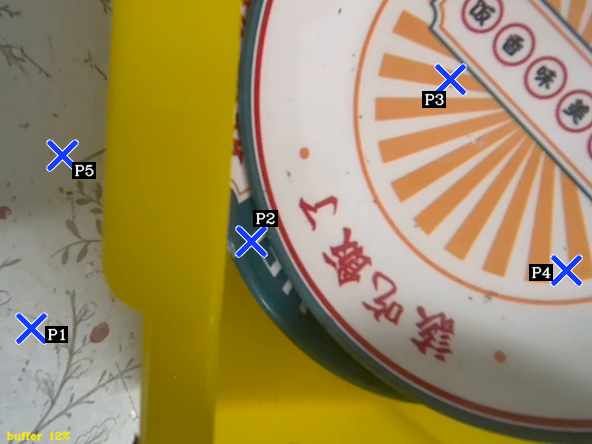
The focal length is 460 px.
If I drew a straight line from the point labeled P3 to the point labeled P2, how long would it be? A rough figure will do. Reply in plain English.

About 8cm.

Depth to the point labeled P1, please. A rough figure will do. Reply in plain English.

It's about 15cm away.

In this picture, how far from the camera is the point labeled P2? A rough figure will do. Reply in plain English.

Approximately 14cm.

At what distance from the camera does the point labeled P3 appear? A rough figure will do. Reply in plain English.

That's 16cm.

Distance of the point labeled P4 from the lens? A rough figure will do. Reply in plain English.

Roughly 17cm.

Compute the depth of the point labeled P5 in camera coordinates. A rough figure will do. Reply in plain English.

Depth: 15cm.

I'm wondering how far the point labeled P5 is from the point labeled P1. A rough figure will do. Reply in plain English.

Close to 6cm.

